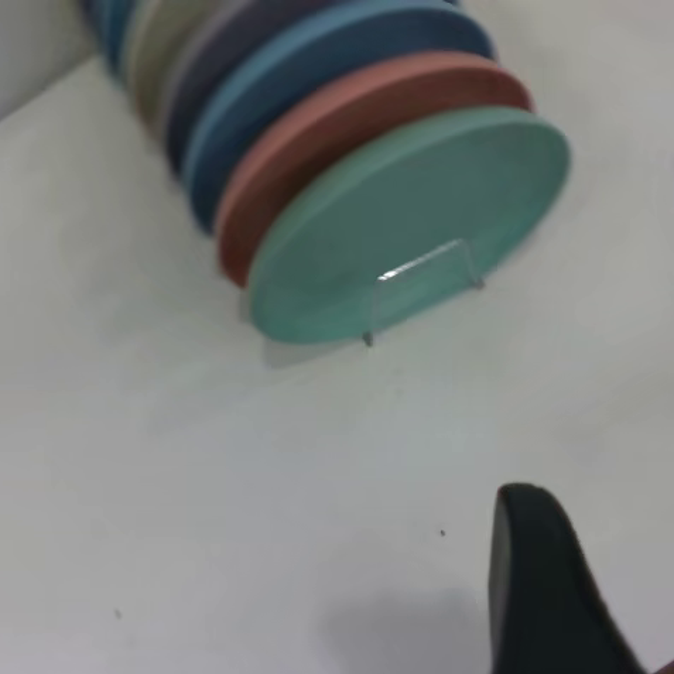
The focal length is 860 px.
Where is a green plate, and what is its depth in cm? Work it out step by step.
Location: (455, 184)
Endpoints: (252, 300), (565, 140)
Size in the image = √((565 − 252)² + (300 − 140)²) = 352 px
Actual size ≈ 19.6 cm
Distance = focal length × actual size ÷ size in the image = 860 × 19.6 ÷ 352 = 47.9 cm
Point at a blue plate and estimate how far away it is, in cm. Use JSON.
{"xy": [352, 36], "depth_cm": 43.4}
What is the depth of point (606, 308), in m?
0.57
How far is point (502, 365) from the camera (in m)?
0.57
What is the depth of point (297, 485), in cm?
57.1
